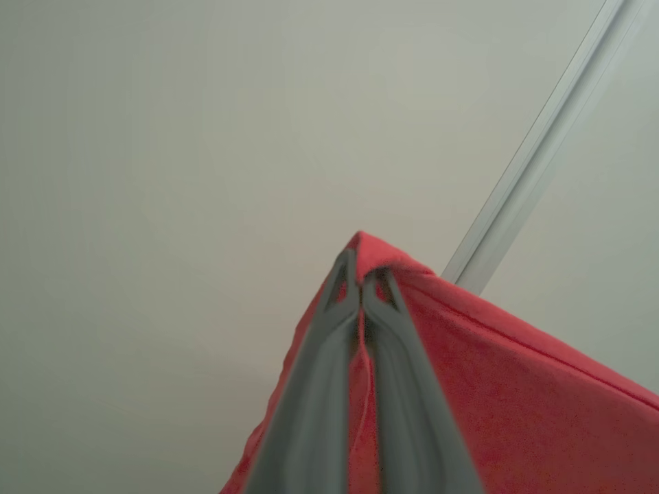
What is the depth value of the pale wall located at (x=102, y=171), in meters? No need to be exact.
0.32 m.

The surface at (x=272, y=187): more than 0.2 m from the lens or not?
Yes.

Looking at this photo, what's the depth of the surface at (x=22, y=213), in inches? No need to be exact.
12 in.

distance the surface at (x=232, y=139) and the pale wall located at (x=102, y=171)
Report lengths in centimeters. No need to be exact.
12 cm.

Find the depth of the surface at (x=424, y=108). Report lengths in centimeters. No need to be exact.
37 cm.

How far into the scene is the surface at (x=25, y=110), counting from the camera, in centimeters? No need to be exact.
30 cm.

